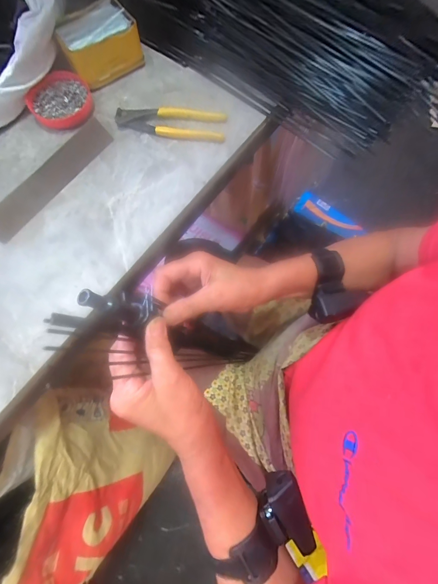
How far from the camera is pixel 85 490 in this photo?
20.83 inches

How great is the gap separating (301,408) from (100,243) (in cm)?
32.6

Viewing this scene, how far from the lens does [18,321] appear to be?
0.36 metres

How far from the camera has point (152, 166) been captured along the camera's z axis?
0.42 m

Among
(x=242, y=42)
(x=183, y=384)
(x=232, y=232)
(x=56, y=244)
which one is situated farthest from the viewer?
(x=232, y=232)

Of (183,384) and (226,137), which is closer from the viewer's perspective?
(183,384)

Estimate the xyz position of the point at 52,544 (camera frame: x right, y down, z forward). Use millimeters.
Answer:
(-271, 410, 461)

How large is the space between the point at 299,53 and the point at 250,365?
19.09 inches

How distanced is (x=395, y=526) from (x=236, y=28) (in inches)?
23.53

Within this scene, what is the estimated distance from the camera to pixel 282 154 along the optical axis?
0.87 m

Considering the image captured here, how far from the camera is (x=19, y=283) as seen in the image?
37.6 centimetres

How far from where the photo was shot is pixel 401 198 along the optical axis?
1.43 metres

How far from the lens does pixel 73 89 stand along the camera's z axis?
448mm

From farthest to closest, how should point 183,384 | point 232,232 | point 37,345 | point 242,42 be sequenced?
point 232,232 > point 242,42 > point 37,345 > point 183,384

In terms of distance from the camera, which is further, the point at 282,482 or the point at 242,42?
the point at 242,42

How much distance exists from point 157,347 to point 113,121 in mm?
383

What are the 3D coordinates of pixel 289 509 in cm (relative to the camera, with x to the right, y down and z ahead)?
(6.7, 20.6, 27.0)

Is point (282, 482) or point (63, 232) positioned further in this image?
point (63, 232)

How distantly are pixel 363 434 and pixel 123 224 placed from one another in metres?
0.36

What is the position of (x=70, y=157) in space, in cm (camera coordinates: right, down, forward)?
(-22.0, -19.8, 41.8)

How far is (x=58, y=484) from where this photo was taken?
1.545 ft

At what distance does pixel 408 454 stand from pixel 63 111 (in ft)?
1.93

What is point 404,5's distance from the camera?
439 mm
